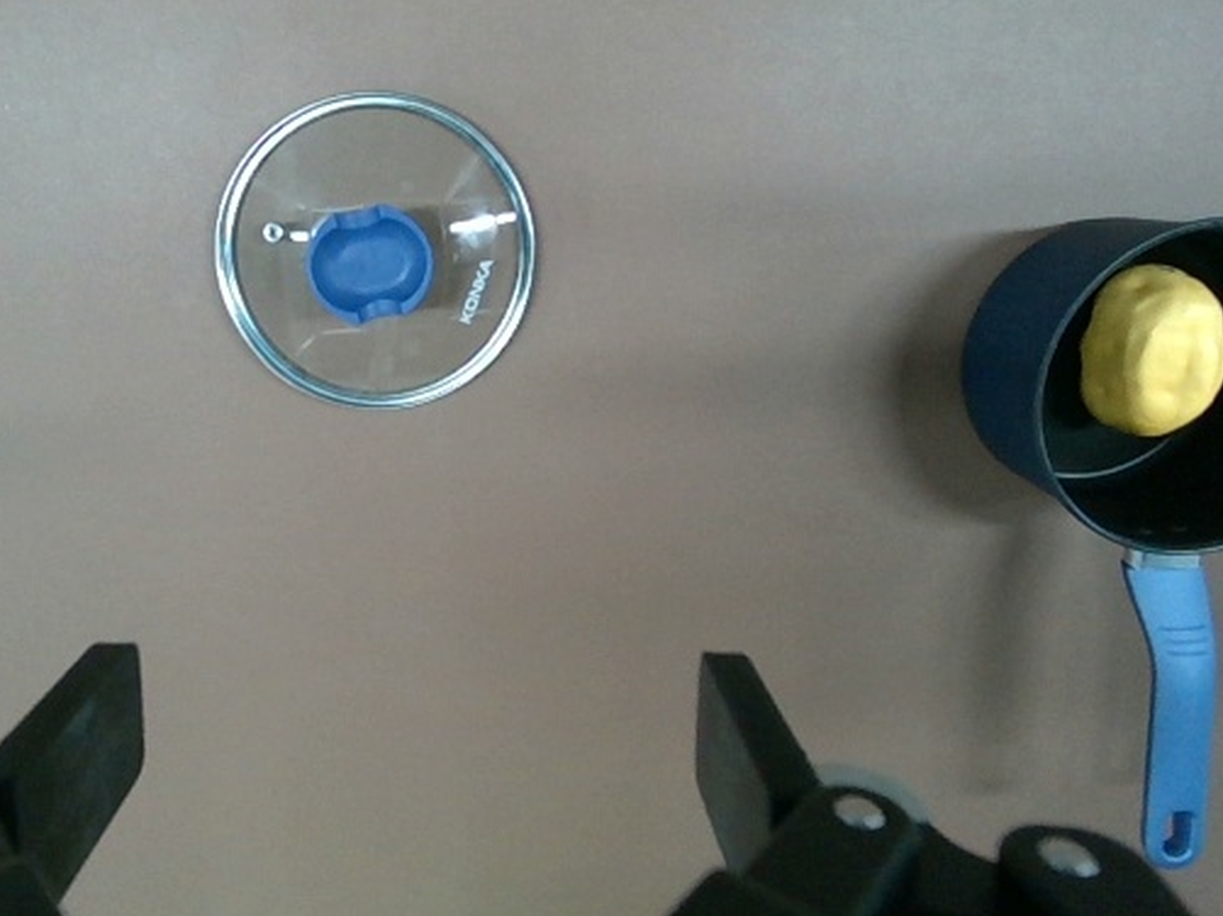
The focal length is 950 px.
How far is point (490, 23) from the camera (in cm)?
49.9
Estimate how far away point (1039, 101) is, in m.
0.513
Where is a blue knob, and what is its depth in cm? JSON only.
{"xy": [371, 259], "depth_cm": 46.1}
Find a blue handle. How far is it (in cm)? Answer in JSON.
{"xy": [1168, 593], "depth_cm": 48.0}
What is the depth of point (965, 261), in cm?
53.0
